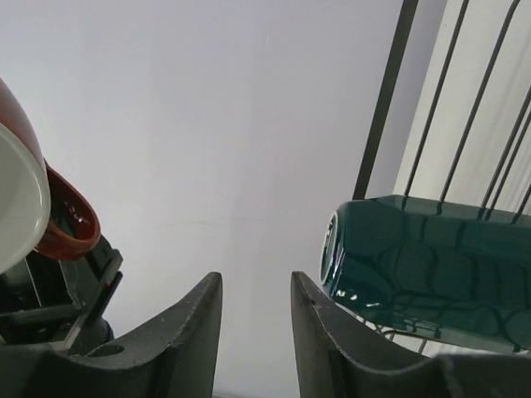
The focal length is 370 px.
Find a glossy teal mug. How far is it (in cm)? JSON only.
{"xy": [459, 275], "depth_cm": 18.7}
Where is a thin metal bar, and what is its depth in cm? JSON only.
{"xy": [509, 18], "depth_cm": 31.8}
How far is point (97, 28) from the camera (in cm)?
63.0
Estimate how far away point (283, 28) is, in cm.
59.2
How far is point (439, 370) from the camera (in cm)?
3.4
